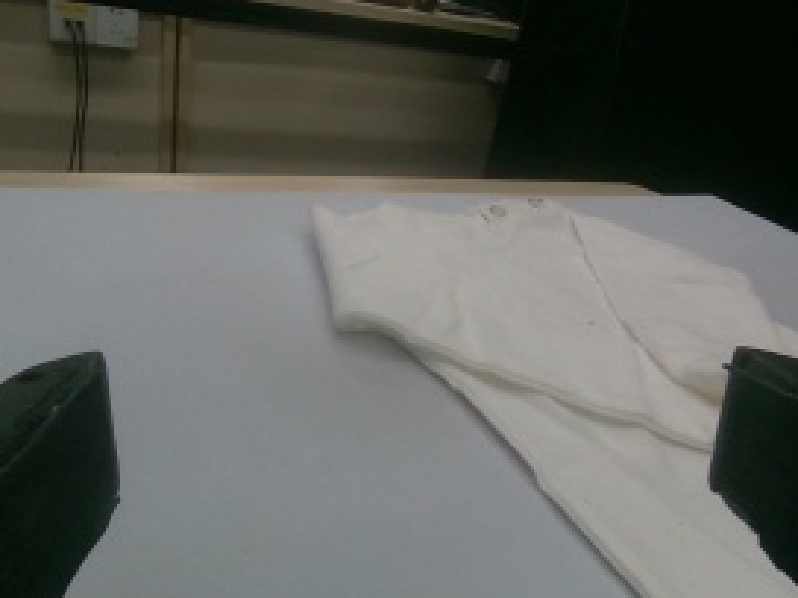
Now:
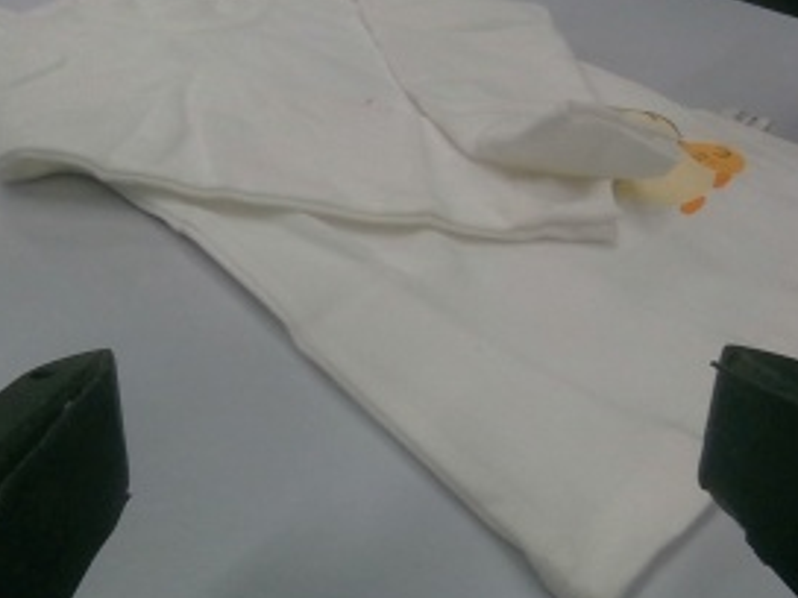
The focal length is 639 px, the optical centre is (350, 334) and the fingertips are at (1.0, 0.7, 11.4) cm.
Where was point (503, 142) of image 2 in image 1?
[705, 374]
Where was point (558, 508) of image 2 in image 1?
out of view
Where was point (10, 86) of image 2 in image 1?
[347, 268]
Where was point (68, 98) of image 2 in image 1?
[384, 283]
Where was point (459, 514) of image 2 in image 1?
out of view
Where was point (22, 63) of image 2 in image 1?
[352, 253]
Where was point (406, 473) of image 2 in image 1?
[617, 594]
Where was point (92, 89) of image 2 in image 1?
[398, 279]
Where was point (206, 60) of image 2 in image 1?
[469, 271]
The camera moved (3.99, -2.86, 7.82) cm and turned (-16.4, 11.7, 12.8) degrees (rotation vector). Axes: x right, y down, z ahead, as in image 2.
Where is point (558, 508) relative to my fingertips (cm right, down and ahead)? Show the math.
In image 1: out of view, so can't triangulate
Estimated depth ≈ 14.8 cm
Right of the camera = (x - centre x) * depth / focal length = (558 - 350) * 14.8 / 639 = 4.8 cm
Down from the camera = (y - centre y) * depth / focal length = (508 - 334) * 14.8 / 639 = 4.0 cm
From the fingertips = (right, down, depth) - fingertips = (4.8, 4.0, 14.8) - (1.0, 0.7, 11.4) = (3.8, 3.3, 3.4) cm
If I closed now, would that point be between the fingertips? no
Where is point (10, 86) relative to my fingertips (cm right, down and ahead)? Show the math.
In image 1: (347, 268)
Lens distortion: small
With the camera's turn undone = (347, 268) rotated by (16.4, -11.7, -12.8) degrees = (171, 87)
Disparity in x = 171 - 10 = 161 px
Pixels from centre = 171 - 350 = -179 px
Depth = (focal length * move right - pixels from centre * move ahead) / disparity = (639 * 3.99 - (-179) * 7.82) / 161 = (2549.61 - (-1399.78)) / 161 = 3949.39 / 161 = 24.5 cm
Right of the camera ≈ -13.2 cm
Down from the camera ≈ -9.6 cm
From the fingertips = (right, down, depth) - fingertips = (-13.2, -9.6, 24.5) - (1.0, 0.7, 11.4) = (-14.2, -10.3, 13.1) cm
If I closed now, would that point be between the fingertips? no
